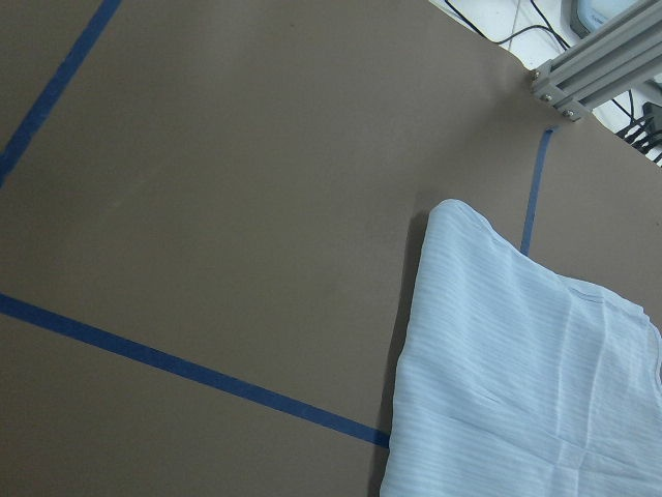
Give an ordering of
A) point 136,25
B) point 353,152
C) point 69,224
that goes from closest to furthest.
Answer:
point 69,224 → point 136,25 → point 353,152

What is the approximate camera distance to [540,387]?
409mm

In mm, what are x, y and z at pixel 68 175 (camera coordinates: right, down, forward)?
(-162, -47, 297)

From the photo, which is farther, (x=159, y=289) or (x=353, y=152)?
(x=353, y=152)

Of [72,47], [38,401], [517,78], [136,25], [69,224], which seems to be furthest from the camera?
[517,78]

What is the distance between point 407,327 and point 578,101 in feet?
1.014

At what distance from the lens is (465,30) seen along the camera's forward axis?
0.480 meters

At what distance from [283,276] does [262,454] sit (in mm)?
116

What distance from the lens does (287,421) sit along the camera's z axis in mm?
317

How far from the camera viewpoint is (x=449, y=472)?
1.152 feet

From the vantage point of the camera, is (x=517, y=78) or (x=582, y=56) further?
(x=517, y=78)

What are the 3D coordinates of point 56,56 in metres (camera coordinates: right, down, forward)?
(-0.178, -0.126, 0.310)

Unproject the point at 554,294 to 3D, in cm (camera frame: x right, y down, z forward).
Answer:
(20.3, 3.9, 43.8)

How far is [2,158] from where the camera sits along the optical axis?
28.4 cm

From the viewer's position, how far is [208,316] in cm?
31.2

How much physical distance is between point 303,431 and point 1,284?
20.2 centimetres

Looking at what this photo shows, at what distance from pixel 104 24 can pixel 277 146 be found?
14.2 centimetres

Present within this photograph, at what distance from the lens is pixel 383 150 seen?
403 millimetres

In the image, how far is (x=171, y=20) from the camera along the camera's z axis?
34.9 cm

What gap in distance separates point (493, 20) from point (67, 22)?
0.565 meters

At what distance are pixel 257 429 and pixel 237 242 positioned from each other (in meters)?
0.123

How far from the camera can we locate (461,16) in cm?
64.7

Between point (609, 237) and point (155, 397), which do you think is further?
point (609, 237)
